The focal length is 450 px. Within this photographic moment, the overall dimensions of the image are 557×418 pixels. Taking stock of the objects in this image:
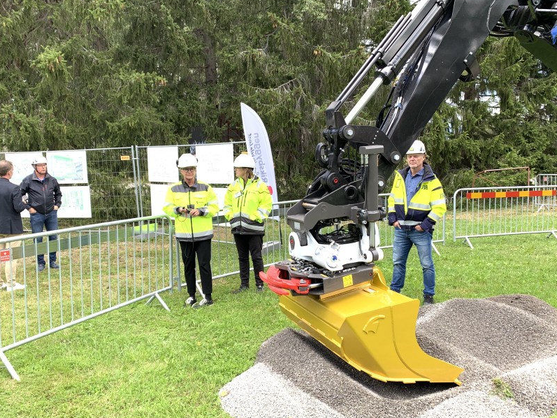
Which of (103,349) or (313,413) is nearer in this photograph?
(313,413)

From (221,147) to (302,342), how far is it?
5738 millimetres

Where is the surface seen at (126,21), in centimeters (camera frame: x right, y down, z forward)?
(-425, -522, 1245)

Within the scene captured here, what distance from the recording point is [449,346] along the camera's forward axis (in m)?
4.09

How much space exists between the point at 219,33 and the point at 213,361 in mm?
11514

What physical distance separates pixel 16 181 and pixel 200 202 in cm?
671

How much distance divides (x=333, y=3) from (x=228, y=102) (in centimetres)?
429

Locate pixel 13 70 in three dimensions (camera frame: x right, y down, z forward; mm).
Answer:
(-6821, -3554, 11380)

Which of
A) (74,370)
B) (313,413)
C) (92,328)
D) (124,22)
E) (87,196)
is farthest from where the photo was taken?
(124,22)

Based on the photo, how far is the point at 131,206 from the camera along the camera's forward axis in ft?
39.3

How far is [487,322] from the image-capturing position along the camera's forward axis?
4591 millimetres

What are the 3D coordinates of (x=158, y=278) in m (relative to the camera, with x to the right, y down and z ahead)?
(-1.87, 1.08, 6.94)

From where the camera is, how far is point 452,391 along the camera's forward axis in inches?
136

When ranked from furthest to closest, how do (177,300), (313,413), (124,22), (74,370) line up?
(124,22) > (177,300) > (74,370) > (313,413)

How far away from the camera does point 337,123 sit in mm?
3318

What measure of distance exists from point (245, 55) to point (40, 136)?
5.70 metres

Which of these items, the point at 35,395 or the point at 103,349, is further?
the point at 103,349

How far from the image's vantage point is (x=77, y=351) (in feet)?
14.8

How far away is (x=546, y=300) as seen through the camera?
230 inches

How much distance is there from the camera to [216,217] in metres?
9.16

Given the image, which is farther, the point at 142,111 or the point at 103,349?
the point at 142,111

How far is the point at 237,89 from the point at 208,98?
1008 mm

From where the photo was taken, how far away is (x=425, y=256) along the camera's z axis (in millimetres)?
5570
